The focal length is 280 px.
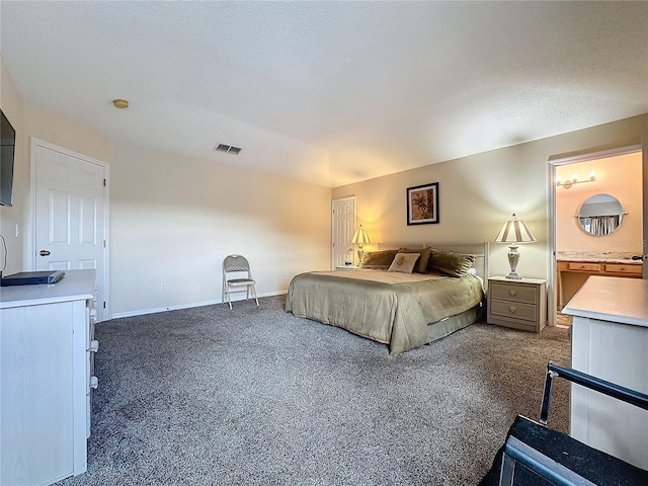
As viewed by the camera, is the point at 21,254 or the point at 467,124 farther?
the point at 467,124

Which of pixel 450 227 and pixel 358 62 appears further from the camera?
pixel 450 227

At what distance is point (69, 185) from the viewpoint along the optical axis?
3.15 meters

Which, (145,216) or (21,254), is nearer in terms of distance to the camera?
(21,254)

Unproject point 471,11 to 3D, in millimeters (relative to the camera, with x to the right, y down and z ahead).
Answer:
(1006, -1580, 1884)

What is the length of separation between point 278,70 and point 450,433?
119 inches

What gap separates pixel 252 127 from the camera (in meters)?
3.84

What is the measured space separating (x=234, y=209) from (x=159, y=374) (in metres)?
3.22

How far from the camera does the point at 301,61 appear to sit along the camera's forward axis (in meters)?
2.40

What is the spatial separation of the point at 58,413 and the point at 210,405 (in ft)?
2.50

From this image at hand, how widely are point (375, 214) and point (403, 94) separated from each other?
272cm

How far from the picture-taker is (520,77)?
2.54m

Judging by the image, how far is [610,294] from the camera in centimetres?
128

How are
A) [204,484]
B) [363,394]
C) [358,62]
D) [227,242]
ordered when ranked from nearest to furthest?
[204,484], [363,394], [358,62], [227,242]

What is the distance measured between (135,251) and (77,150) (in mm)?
1403

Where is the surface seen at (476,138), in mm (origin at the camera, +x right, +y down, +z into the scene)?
(2038, -1402, 3689)

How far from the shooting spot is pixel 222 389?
194 centimetres

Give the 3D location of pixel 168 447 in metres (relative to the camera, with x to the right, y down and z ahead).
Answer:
(-0.78, 1.02, 1.38)

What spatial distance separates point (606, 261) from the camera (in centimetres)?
396

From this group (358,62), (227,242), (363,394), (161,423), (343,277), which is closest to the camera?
(161,423)

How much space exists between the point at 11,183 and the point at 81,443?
190 centimetres

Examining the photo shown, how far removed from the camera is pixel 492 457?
1310 mm

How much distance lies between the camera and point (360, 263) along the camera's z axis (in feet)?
16.2
